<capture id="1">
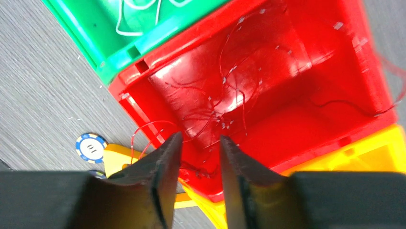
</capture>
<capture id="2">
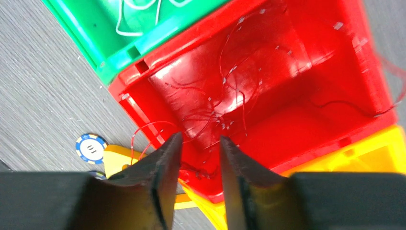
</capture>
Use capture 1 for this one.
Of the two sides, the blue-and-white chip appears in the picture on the left.
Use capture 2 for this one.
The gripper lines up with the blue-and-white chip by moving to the left.
